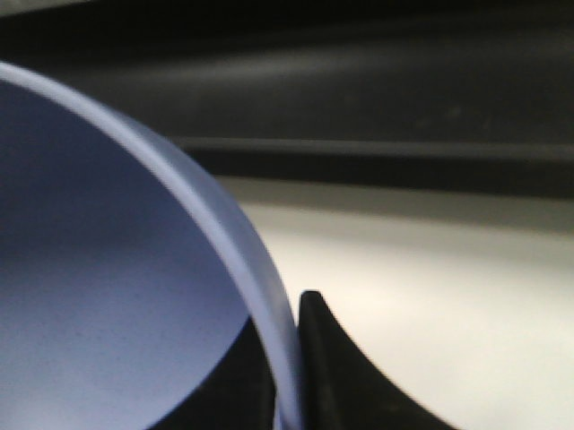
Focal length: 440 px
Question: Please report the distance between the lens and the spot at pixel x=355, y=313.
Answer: around 13.3 inches

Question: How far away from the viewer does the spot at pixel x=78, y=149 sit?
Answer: around 4.8 inches

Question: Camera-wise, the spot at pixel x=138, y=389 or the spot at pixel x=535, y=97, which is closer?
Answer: the spot at pixel x=138, y=389

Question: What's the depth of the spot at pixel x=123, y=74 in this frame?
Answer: around 14.6 inches

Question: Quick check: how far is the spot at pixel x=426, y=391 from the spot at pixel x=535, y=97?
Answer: around 8.3 inches

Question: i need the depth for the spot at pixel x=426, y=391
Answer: around 12.6 inches

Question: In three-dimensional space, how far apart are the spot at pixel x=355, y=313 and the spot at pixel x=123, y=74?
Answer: around 10.8 inches

